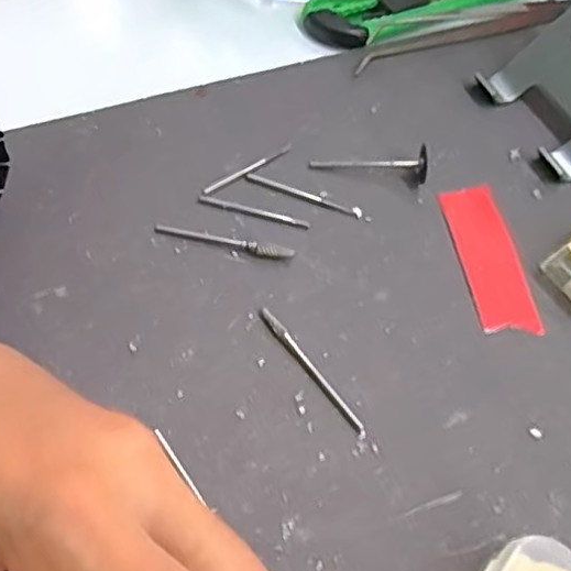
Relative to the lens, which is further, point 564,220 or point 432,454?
point 564,220

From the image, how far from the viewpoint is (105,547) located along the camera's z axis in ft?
0.41

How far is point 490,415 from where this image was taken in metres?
0.24

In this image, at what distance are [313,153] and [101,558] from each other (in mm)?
198

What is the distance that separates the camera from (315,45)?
32.1 centimetres

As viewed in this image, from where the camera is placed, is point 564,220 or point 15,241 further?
point 564,220

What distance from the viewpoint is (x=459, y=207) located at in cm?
28.3

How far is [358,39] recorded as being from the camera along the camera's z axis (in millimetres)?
324

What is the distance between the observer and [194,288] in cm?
24.2

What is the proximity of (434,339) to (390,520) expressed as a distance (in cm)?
6.5

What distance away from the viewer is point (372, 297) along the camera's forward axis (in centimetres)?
25.6

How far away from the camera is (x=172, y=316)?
0.775ft

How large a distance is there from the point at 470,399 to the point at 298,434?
59 millimetres

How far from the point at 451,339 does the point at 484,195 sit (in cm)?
6.7

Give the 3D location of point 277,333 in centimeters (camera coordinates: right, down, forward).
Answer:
(-0.5, 1.6, 24.0)

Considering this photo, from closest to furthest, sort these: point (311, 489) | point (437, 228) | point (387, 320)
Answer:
point (311, 489), point (387, 320), point (437, 228)

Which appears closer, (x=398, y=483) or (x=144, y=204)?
(x=398, y=483)

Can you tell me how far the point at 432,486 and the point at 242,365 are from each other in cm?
6.7

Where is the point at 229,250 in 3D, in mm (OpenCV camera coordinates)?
(-22, -14, 254)

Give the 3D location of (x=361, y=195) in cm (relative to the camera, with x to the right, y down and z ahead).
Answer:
(2.7, -3.6, 27.8)

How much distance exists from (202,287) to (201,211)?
0.03 metres

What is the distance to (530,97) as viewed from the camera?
0.32 m

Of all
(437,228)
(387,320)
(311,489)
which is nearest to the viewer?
(311,489)
